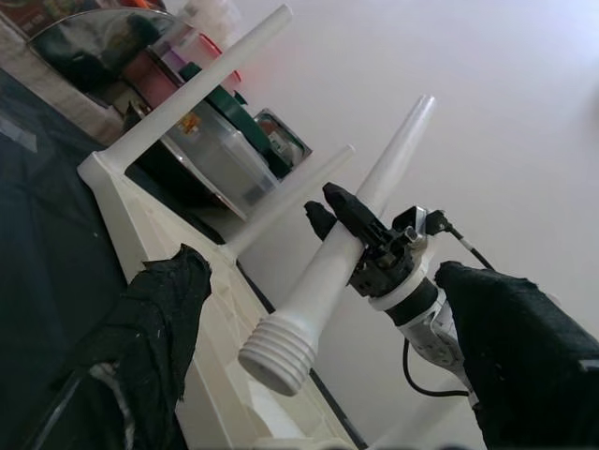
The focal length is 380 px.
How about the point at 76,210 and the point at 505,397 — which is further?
the point at 76,210

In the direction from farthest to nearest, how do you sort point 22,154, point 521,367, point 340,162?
point 340,162 → point 22,154 → point 521,367

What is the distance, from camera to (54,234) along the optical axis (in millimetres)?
379

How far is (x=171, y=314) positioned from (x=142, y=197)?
0.59 meters

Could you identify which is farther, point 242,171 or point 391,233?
point 242,171

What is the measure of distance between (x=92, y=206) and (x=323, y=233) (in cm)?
34.1

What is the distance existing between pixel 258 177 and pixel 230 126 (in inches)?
6.06

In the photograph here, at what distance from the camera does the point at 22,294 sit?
285 mm

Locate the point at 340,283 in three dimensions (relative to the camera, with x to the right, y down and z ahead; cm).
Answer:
(2.8, 4.3, 29.9)

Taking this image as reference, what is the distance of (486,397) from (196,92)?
61.9 centimetres

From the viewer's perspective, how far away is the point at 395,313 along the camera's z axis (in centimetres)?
36.7

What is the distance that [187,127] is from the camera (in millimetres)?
969

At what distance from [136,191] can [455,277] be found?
23.36 inches

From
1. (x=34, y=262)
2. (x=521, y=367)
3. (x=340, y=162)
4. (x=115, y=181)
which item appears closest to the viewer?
(x=521, y=367)

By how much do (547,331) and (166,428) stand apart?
72 mm

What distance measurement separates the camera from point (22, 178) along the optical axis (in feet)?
1.31

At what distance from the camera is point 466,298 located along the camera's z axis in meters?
0.09

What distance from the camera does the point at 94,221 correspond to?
0.49 m

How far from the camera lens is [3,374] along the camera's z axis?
0.745 feet

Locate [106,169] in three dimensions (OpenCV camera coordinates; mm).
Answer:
(-293, -88, 558)

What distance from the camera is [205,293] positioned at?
98mm

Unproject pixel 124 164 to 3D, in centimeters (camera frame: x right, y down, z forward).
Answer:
(-28.3, -10.1, 59.4)

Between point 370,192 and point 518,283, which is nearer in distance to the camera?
point 518,283
